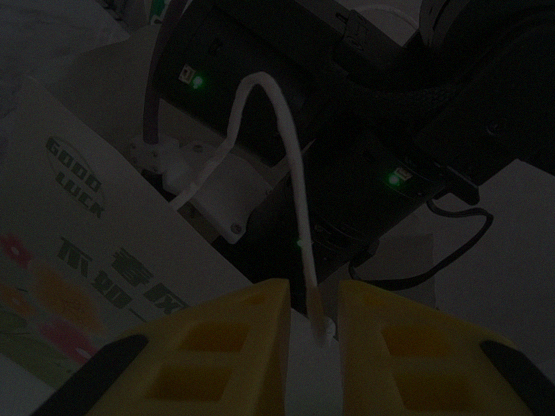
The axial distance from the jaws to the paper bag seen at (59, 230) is 6.2 centimeters.
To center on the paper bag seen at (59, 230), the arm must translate left.
